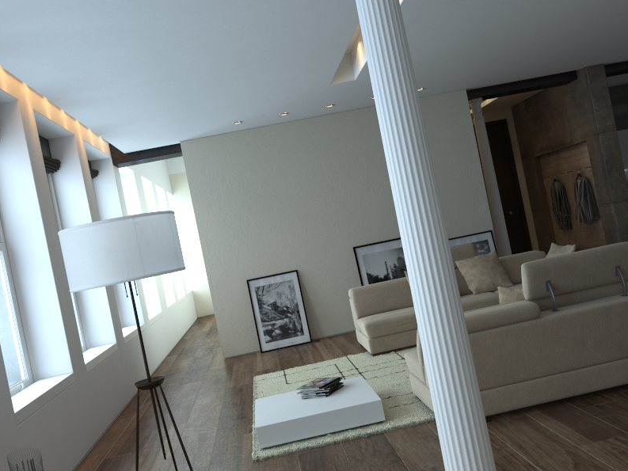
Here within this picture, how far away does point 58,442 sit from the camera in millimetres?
5156

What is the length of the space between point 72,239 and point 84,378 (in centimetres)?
254

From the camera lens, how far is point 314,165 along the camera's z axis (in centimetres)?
962

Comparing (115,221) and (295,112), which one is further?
(295,112)

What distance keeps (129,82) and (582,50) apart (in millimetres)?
5640

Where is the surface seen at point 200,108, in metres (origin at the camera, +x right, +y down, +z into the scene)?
(-1.23, -1.38, 7.66)

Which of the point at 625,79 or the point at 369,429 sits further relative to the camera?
the point at 625,79

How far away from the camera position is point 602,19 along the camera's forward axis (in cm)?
718

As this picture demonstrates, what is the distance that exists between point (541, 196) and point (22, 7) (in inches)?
398

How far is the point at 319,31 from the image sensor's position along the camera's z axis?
562 cm

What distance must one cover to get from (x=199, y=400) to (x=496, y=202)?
17.8ft

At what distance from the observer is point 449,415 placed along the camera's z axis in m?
2.54

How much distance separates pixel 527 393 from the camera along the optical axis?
452cm

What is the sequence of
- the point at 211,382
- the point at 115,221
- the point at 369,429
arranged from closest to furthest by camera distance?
the point at 115,221, the point at 369,429, the point at 211,382

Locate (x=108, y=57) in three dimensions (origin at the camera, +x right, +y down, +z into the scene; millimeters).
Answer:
(-1517, -1318, 5217)

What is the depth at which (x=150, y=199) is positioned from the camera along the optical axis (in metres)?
13.4

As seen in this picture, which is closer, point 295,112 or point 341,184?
point 295,112

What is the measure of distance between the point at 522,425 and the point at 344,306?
537 centimetres

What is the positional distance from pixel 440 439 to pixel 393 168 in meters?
1.02

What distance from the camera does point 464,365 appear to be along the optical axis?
2542mm

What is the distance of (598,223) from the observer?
10710 millimetres

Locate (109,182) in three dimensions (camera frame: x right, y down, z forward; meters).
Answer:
(-2.80, -0.73, 9.67)

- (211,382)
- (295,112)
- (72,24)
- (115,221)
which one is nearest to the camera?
(115,221)
